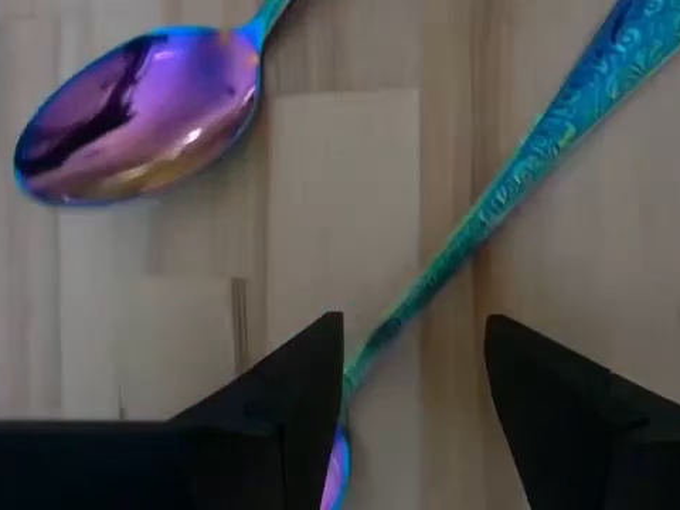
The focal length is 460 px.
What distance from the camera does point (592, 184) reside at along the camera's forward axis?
108 millimetres

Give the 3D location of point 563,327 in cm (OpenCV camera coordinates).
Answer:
(5.6, 1.8, 11.0)

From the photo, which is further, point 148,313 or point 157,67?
point 148,313

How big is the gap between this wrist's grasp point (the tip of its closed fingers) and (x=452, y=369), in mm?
17

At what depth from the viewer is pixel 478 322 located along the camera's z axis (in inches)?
4.56

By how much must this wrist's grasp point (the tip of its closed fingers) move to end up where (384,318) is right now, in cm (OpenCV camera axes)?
(-0.8, -0.3, 1.5)

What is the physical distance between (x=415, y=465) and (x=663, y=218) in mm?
89

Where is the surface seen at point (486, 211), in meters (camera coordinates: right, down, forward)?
(0.037, -0.011, 0.114)

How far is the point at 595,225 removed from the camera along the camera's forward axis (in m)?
0.11

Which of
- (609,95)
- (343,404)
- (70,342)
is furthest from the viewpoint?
(70,342)

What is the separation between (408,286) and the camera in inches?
4.75

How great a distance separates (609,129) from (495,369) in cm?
6.5

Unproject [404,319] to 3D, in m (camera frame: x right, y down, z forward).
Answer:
(0.017, 0.017, 0.121)

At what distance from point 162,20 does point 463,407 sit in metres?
0.14

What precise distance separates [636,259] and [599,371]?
0.159ft

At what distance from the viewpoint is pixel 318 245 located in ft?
0.42

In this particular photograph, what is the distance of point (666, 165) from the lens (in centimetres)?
10.3

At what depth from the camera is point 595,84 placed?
0.346 ft

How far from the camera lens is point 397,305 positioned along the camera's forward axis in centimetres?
12.2

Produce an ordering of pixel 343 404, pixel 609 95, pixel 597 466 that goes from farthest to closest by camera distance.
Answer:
pixel 343 404
pixel 609 95
pixel 597 466

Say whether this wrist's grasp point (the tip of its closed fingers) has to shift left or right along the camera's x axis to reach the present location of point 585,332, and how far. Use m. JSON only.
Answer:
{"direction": "right", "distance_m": 0.041}

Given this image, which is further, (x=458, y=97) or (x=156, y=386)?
(x=156, y=386)

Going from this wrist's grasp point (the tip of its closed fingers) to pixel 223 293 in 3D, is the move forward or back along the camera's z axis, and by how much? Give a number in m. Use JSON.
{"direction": "forward", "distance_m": 0.028}

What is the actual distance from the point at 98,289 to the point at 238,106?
0.07 m

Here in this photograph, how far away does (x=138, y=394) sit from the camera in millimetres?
144

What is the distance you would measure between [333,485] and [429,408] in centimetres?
3.3

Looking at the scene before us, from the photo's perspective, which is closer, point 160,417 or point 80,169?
point 80,169
